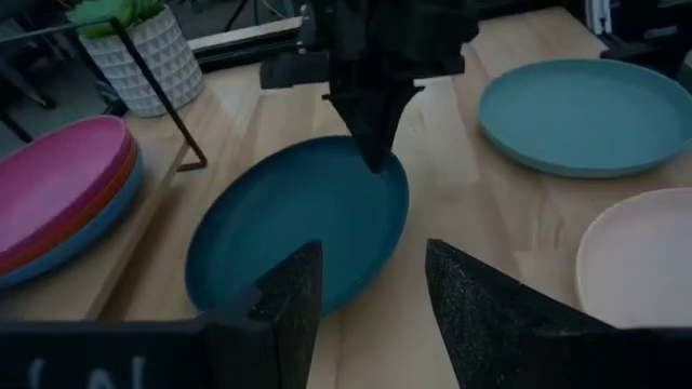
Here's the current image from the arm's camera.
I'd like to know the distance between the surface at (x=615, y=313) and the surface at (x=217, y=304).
28 centimeters
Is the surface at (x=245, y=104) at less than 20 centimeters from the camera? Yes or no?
no
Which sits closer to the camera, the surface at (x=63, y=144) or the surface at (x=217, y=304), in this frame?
the surface at (x=217, y=304)
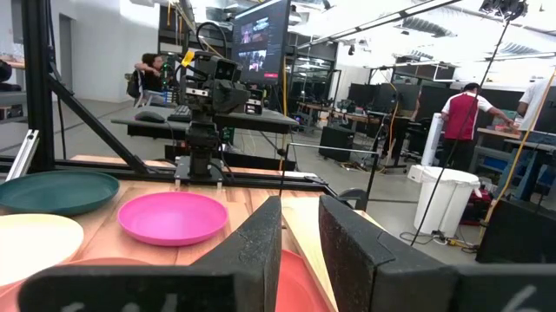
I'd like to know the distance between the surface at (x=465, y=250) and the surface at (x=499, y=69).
374 centimeters
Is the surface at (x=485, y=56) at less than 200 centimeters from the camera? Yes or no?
no
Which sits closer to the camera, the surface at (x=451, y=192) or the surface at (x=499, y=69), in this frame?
the surface at (x=451, y=192)
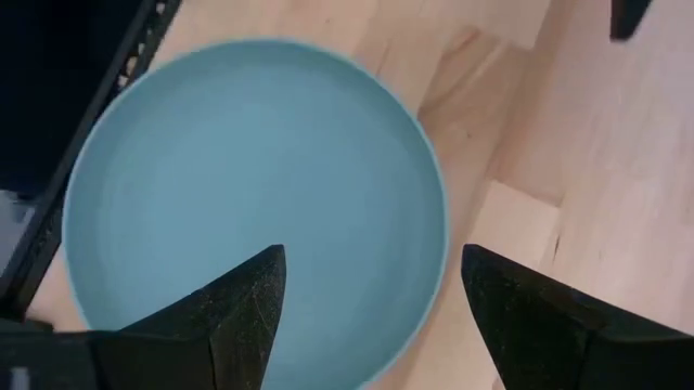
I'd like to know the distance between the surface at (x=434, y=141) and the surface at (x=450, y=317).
9 centimeters
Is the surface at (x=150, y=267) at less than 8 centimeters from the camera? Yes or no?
no
